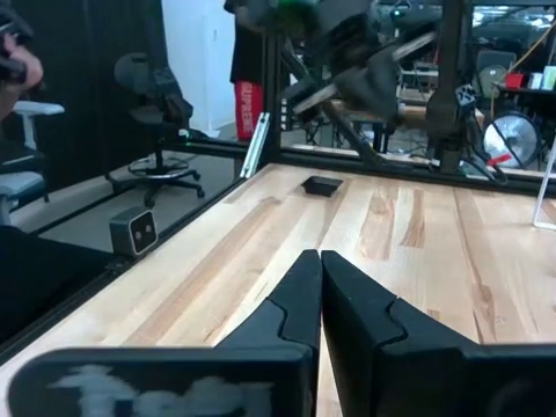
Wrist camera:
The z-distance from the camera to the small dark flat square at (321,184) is 0.677 m.
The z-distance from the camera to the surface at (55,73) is 2.843 m.
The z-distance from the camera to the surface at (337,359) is 0.084 m.
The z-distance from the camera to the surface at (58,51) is 2.811 m.
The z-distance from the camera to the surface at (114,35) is 3.086 m.
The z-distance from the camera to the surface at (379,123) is 0.405 m.
